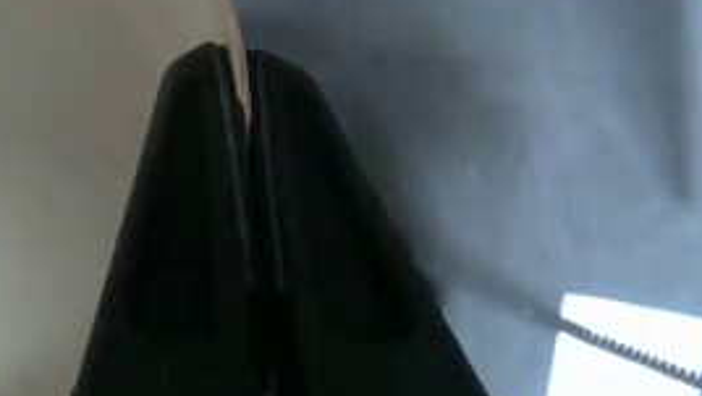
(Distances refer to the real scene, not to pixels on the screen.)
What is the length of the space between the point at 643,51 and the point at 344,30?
0.28 metres

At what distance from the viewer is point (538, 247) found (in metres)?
0.92

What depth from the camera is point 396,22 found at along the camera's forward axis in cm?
88.9

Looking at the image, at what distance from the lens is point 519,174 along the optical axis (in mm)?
905

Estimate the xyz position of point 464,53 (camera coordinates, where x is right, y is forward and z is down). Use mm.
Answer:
(110, 888, -146)

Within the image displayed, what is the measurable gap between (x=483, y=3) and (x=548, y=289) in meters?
0.29

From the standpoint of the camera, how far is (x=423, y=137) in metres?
0.91

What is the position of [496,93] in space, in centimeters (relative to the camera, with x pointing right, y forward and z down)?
(13.9, 89.2, -10.6)

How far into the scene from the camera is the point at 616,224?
2.958ft

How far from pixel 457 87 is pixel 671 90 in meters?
0.19

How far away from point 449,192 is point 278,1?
0.26 metres

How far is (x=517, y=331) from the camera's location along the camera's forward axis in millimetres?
939

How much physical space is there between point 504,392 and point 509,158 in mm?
242

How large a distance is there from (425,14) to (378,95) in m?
0.10

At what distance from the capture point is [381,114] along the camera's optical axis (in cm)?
91.1

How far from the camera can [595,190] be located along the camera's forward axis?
898 mm

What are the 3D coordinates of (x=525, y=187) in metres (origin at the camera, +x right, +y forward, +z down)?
(0.166, 0.907, -0.014)

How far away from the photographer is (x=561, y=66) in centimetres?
88.0
